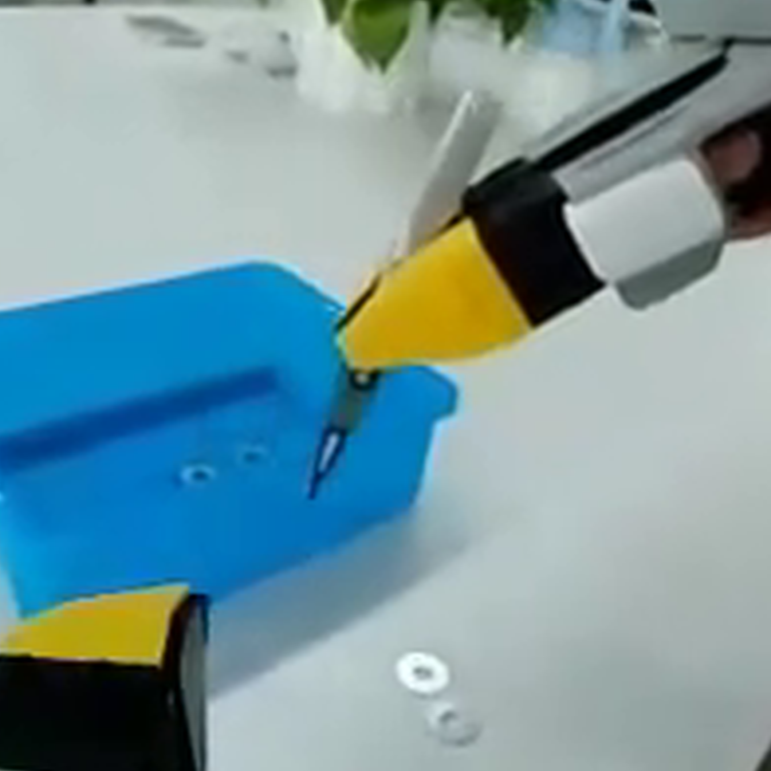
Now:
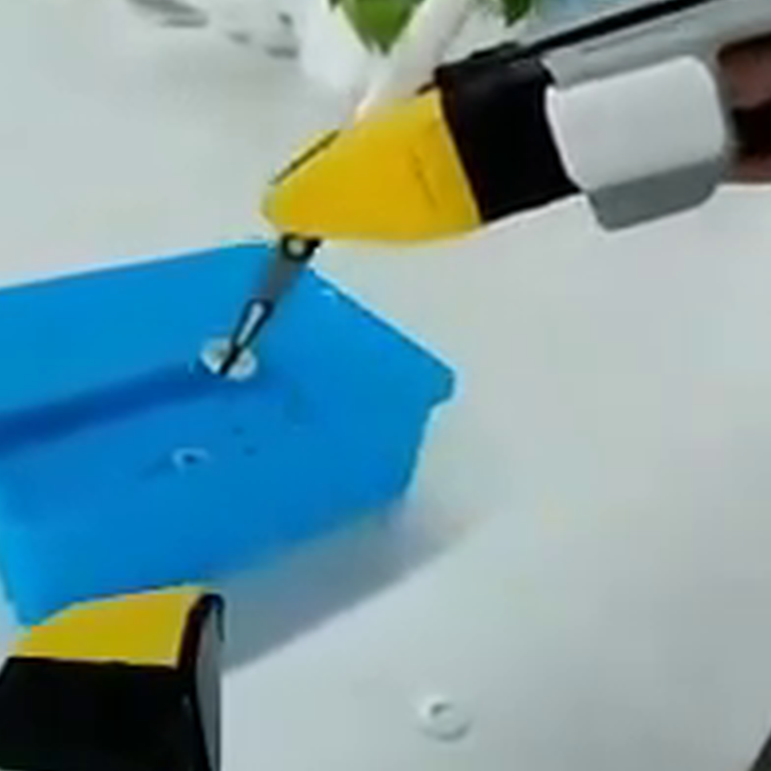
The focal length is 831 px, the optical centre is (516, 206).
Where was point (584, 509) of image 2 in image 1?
[588, 519]
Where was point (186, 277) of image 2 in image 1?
[192, 297]
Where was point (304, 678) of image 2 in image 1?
[315, 685]
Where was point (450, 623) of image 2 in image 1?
[458, 632]
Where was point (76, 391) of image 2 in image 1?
[85, 410]
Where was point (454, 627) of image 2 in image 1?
[462, 636]
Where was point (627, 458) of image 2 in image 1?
[630, 468]
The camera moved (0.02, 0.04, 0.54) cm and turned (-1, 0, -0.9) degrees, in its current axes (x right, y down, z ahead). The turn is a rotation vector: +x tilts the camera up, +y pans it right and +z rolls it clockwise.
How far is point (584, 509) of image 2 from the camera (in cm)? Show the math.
Match in image 1: (588, 519)
Lens distortion: too large to triangulate
Depth by eye: about 32.2 cm
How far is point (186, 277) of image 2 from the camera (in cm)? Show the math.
Match in image 1: (192, 297)
Lens distortion: too large to triangulate
Depth by eye: about 32.1 cm
